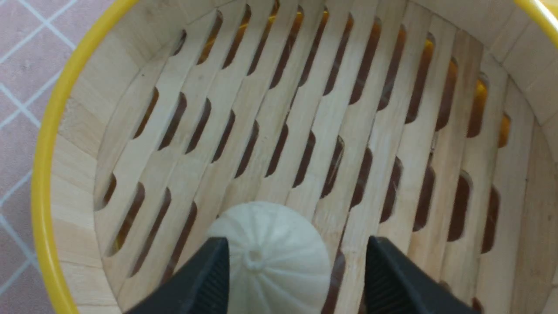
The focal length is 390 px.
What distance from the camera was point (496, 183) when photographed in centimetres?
17.0

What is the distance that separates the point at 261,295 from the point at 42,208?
0.283ft

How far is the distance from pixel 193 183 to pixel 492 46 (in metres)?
0.149

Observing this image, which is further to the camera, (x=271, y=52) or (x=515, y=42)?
(x=271, y=52)

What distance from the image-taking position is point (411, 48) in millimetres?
194

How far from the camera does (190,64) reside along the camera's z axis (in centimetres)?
20.3

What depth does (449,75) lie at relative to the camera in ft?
0.630

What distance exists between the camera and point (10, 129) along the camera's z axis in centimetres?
23.4

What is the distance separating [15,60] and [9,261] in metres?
0.125

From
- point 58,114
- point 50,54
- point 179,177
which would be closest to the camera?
point 58,114

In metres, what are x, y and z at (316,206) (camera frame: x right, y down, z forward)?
(0.015, 0.020, 0.175)

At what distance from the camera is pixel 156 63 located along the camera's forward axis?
0.653ft

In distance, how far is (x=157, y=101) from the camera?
199 mm

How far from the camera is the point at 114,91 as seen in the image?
7.32 inches

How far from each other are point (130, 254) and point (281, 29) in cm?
13.2

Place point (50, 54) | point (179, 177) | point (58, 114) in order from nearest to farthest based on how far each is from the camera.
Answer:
point (58, 114) → point (179, 177) → point (50, 54)

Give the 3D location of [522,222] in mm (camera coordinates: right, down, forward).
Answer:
(98, 25, 161)

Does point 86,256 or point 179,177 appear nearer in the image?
point 86,256

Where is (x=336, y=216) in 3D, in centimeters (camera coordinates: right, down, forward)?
(2.4, 2.4, 17.3)

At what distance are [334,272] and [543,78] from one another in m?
0.118

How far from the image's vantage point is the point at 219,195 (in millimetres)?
181

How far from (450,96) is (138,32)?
15.0 cm
